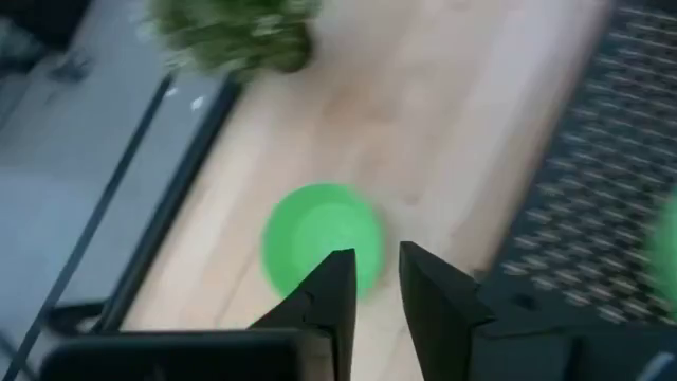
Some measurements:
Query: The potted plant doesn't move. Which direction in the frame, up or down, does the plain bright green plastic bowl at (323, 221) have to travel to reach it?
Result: up
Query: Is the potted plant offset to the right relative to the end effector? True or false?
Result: false
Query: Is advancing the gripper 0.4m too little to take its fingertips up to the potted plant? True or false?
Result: false
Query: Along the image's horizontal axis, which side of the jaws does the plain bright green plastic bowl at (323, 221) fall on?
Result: left
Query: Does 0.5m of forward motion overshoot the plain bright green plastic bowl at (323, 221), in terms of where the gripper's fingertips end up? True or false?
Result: true
